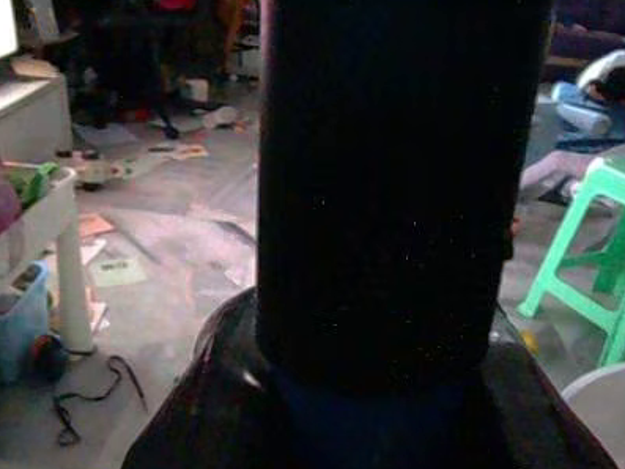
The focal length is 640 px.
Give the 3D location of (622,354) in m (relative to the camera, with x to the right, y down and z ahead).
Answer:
(0.659, 0.258, 1.376)

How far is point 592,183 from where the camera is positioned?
1.446 metres

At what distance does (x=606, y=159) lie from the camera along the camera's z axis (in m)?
1.451

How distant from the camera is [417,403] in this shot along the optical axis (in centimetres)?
6.4

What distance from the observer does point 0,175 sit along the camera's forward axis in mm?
960

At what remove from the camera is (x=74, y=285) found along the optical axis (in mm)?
1263

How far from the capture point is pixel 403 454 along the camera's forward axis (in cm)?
6.6

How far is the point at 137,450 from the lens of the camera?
63 mm

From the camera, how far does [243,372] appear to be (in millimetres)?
68

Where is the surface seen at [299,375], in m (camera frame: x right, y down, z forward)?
(-0.001, 0.015, 0.065)

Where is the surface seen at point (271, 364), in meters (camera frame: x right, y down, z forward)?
(-0.004, 0.014, 0.069)

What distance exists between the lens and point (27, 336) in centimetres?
125.0
